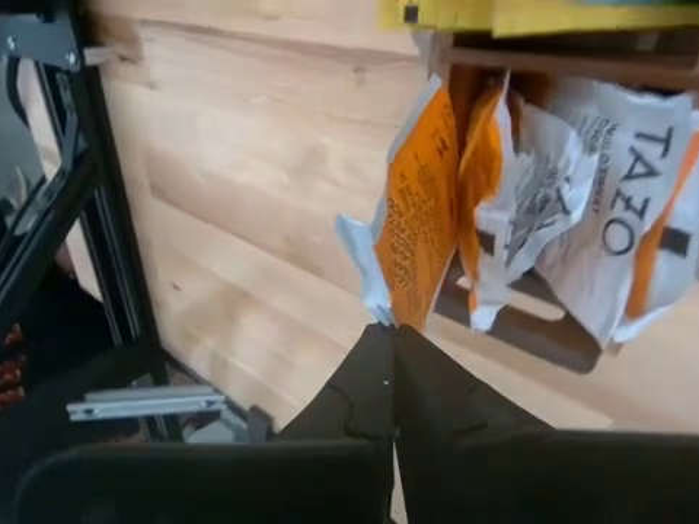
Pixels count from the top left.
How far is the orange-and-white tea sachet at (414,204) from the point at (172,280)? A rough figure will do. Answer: They're about 0.37 meters apart.
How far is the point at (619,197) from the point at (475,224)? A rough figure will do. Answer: They're about 0.04 meters apart.
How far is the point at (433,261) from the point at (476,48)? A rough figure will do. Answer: They're about 0.07 meters apart.
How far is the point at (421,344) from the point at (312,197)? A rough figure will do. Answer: They're about 0.20 meters apart.
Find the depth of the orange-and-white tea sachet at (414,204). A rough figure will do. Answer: 0.12 meters.
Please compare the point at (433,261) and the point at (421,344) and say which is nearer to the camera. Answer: That's the point at (421,344).
